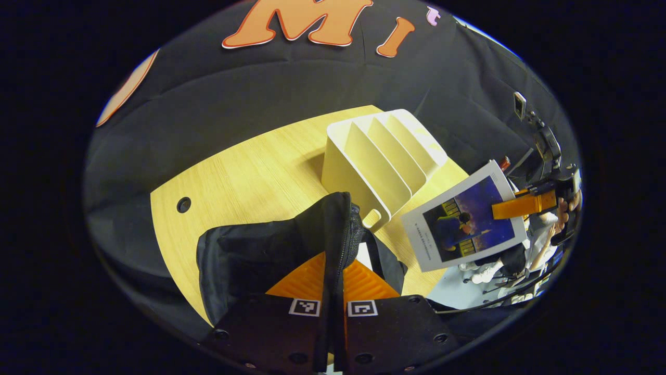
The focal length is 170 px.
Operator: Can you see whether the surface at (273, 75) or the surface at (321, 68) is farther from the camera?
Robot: the surface at (321, 68)
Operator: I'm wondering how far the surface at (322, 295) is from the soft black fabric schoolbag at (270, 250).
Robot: 11.2 inches
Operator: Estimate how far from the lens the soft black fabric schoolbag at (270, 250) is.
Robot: 12.7 inches
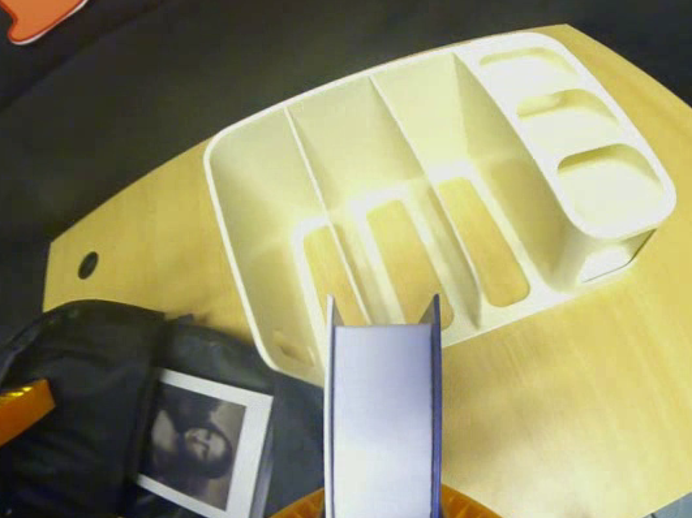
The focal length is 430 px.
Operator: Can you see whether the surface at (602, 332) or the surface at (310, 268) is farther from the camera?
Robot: the surface at (310, 268)
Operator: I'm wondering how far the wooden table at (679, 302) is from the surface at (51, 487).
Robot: 25.9 inches
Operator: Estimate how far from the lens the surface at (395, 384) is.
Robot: 4.8 inches
